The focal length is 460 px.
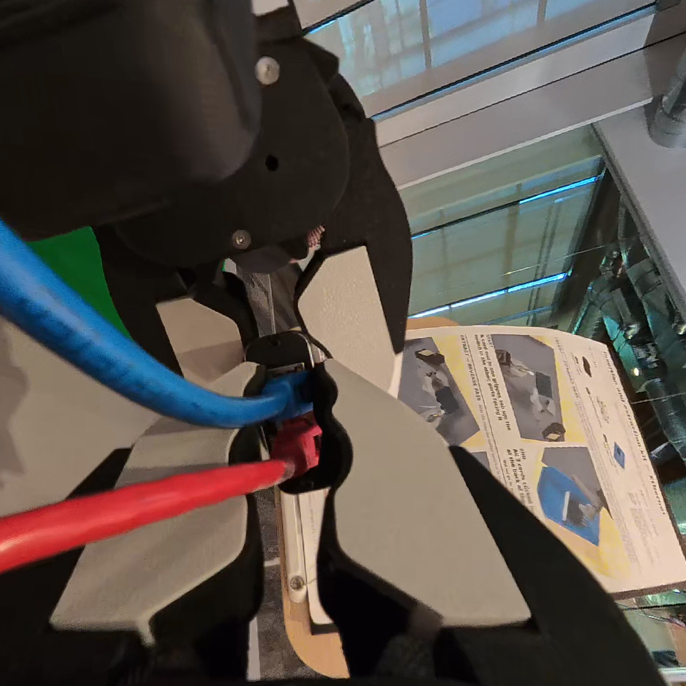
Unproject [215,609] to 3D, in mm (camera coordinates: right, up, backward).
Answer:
(-20, -40, -63)

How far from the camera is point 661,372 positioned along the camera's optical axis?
409.8 cm

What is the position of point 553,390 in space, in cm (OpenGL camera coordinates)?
(22.3, -5.7, -52.9)

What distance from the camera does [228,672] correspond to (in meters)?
0.405

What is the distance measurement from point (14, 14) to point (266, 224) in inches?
3.51

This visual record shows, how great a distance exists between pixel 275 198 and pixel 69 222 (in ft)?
0.265

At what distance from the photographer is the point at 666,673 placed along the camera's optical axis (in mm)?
3078

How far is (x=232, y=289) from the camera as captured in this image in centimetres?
17.9

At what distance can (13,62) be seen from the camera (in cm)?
4.8

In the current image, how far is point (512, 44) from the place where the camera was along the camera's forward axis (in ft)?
10.781

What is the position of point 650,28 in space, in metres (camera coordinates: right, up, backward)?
(1.834, 1.880, -3.306)

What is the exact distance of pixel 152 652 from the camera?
0.179ft

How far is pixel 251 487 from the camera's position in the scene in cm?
8.3

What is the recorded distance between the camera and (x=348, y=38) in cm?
302.5
